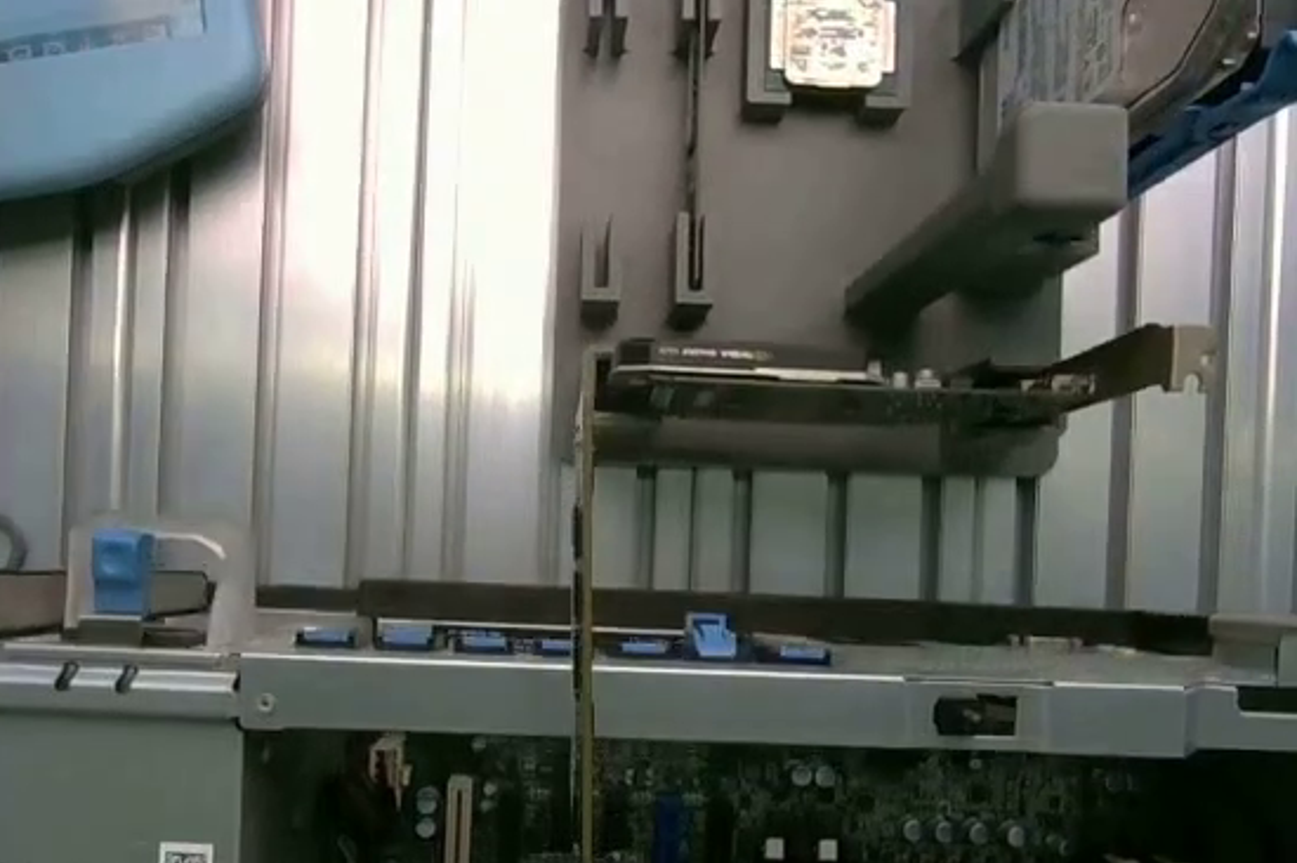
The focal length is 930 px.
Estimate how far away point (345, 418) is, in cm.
38.1
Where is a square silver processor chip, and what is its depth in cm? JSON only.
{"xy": [838, 36], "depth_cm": 36.3}
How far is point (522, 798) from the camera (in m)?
0.37
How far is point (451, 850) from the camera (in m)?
0.35
